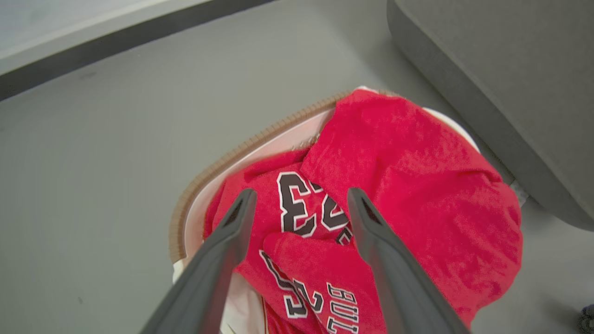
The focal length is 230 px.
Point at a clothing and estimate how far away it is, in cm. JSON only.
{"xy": [386, 151], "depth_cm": 24.6}
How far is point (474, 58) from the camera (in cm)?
32.7
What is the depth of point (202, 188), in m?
0.209
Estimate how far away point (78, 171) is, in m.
0.340
